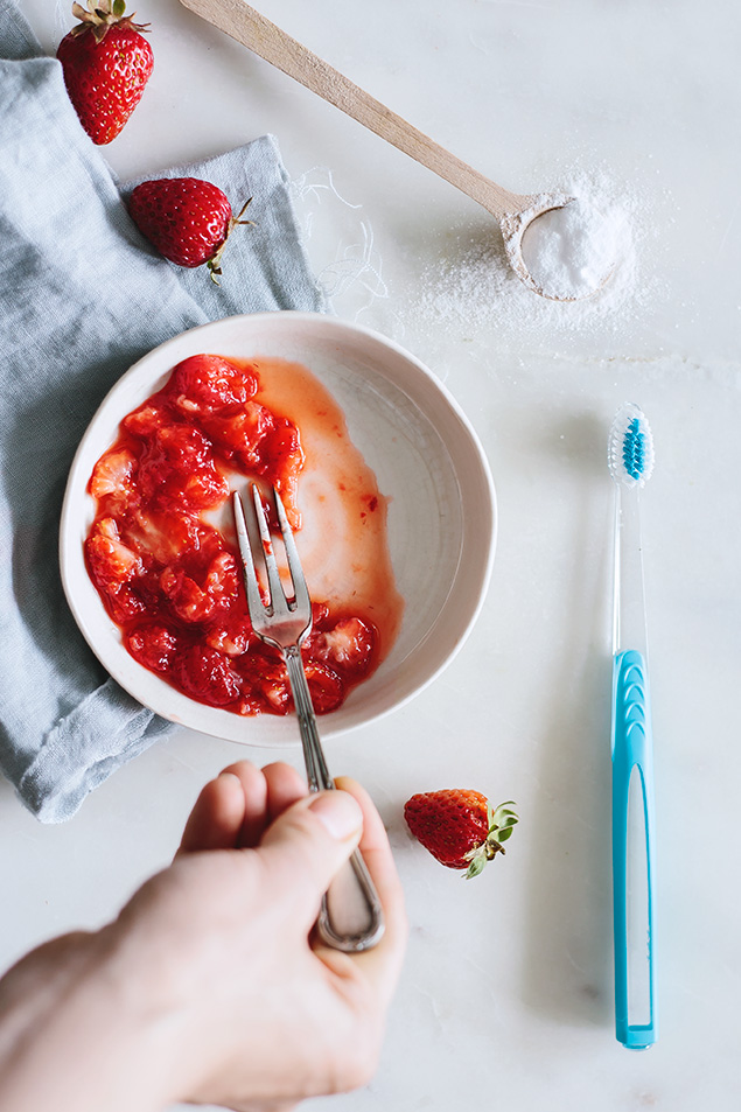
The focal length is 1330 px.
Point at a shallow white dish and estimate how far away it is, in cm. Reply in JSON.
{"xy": [403, 469], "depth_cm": 41.4}
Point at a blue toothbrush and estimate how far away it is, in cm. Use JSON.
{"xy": [631, 745], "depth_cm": 42.2}
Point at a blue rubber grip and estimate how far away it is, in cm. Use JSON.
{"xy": [623, 769], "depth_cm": 42.3}
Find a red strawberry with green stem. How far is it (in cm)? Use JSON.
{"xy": [186, 219], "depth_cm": 38.8}
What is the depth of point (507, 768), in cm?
43.1
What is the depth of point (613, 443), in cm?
42.6
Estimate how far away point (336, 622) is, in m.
0.41
